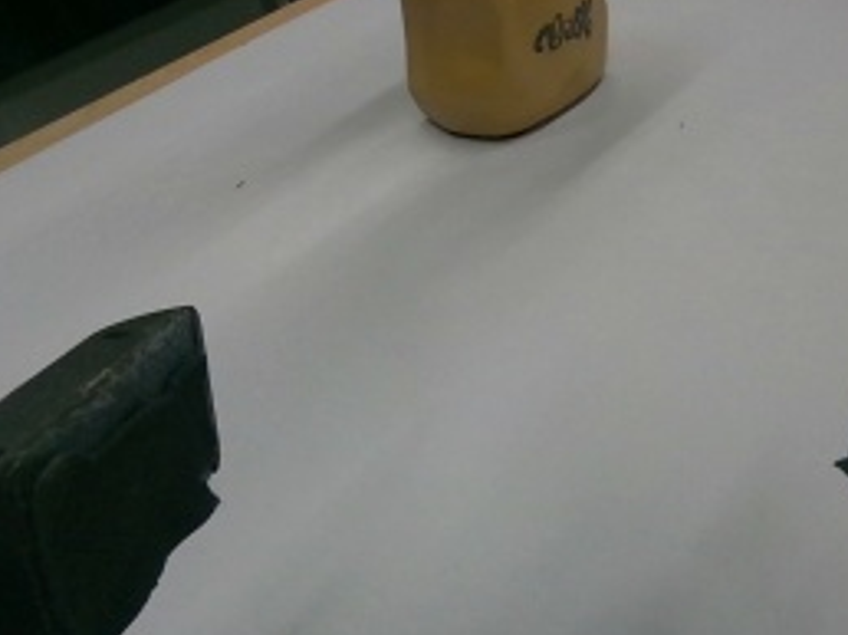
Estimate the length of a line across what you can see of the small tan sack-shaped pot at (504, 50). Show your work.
Physical size ≈ 8.0 cm
Opposite edges: (405, 57), (606, 57)
Apparent size = 606 - 405 = 201 px
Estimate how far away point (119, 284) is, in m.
0.256
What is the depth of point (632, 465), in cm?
16.1
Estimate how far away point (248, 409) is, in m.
0.197
